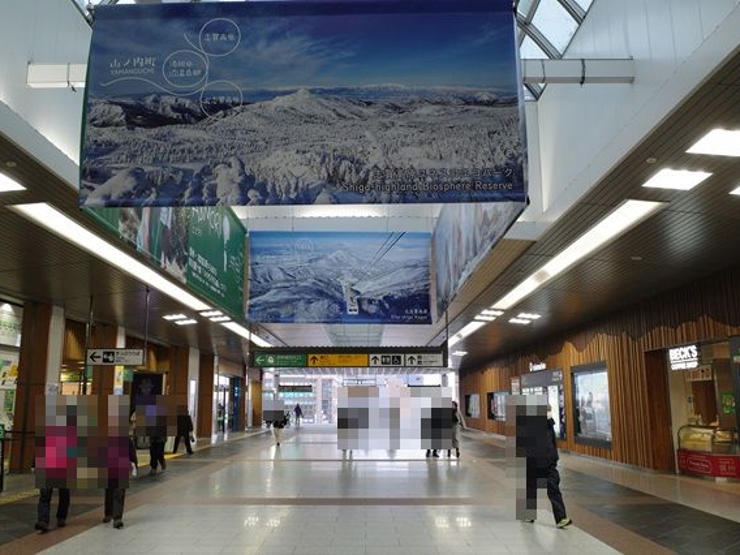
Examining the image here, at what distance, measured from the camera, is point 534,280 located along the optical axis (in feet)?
41.1

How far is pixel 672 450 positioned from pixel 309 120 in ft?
40.6

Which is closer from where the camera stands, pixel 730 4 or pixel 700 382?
pixel 730 4

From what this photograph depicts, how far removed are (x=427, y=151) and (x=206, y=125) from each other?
169 centimetres

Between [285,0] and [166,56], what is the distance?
1017 mm

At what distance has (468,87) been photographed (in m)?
4.89

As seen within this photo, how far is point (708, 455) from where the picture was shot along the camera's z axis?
1261 centimetres

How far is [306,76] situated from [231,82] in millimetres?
577

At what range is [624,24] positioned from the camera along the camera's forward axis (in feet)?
21.9

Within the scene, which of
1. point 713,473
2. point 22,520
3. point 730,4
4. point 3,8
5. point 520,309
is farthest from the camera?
point 520,309

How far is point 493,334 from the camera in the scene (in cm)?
2083

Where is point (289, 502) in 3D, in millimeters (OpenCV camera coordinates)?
(-1198, 3357, 9542)

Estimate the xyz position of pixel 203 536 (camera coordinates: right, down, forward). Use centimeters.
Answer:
(-188, 293, 723)

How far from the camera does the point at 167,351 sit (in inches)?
956

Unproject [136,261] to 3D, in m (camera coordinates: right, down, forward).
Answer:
(-3.96, -0.28, 10.76)

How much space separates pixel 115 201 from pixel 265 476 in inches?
363

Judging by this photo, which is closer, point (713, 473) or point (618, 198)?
point (618, 198)

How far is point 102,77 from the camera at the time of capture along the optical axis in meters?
4.85

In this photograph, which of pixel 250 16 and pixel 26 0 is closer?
pixel 250 16

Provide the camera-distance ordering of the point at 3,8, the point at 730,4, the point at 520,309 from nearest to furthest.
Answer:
the point at 730,4 < the point at 3,8 < the point at 520,309

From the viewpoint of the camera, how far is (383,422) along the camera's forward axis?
1466 cm

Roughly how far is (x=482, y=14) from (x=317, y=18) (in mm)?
1263

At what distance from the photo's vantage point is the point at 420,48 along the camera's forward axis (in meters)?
4.92
